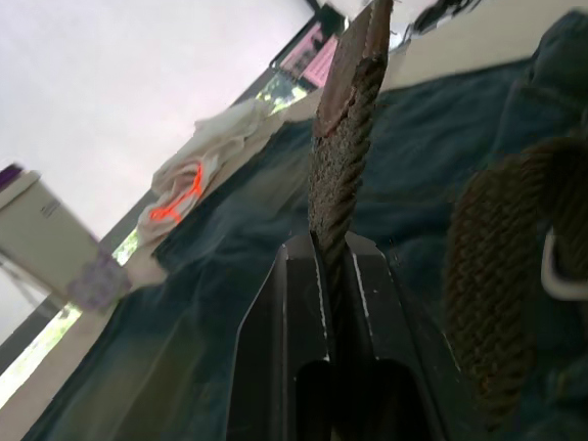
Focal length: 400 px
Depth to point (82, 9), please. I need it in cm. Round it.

84

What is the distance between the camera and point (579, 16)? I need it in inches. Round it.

11

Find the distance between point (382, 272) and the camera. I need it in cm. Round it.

7

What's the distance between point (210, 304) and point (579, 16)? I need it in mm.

329

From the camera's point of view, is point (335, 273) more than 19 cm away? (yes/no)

no

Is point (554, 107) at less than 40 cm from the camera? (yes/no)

yes

